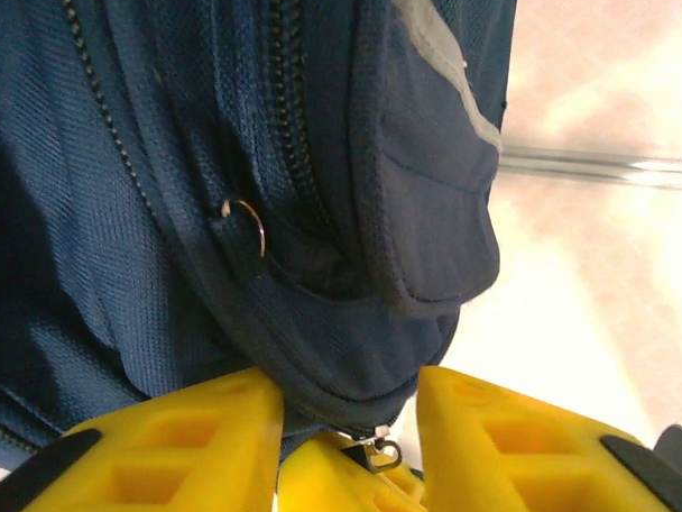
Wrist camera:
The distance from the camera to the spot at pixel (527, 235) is 70.3 centimetres.
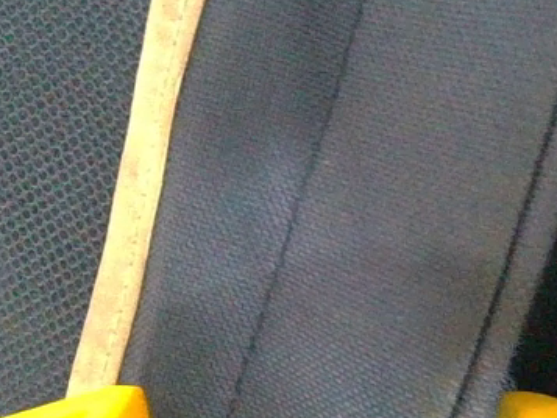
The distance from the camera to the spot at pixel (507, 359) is 8.2 centimetres.
